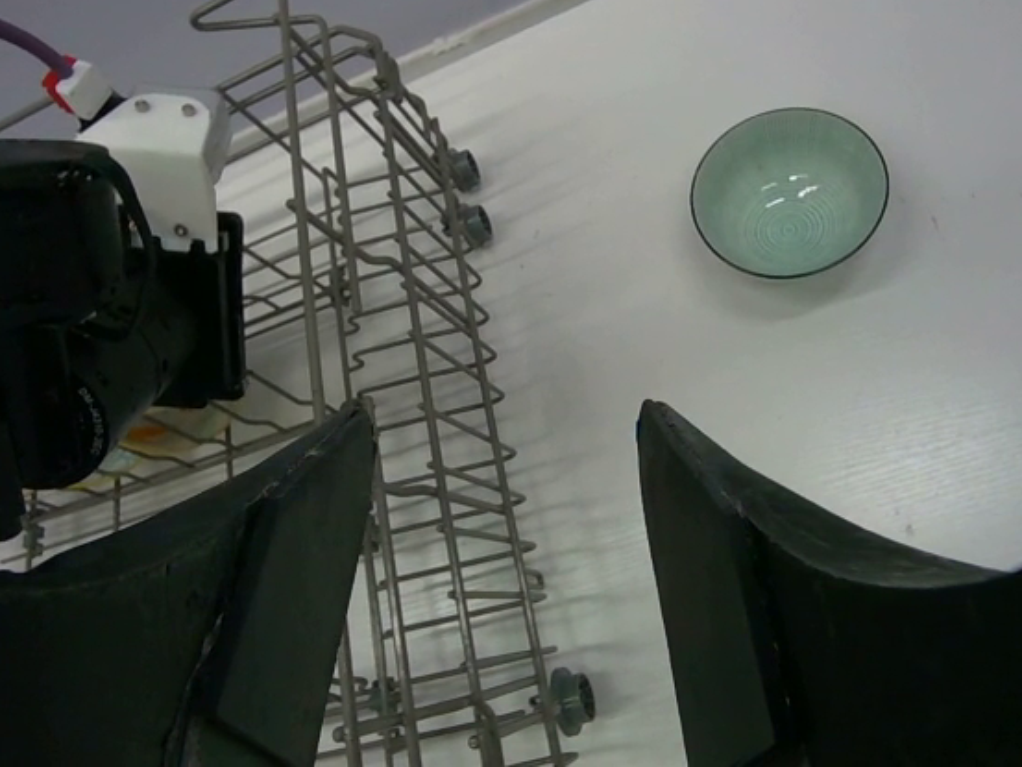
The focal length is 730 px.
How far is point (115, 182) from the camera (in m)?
0.257
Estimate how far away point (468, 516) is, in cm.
48.1
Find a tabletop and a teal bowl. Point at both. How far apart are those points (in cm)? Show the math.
Tabletop: pixel (971, 398), depth ≈ 41.0 cm
Teal bowl: pixel (790, 191), depth ≈ 47.5 cm
Difference across the image ≈ 15.2 cm
Depth difference = 47.5 - 41.0 = 6.5 cm
Straight-line distance = sqrt(difference across the image^2 + depth difference^2) = sqrt(15.2^2 + 6.5^2) = 16.5 cm
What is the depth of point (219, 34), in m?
0.599
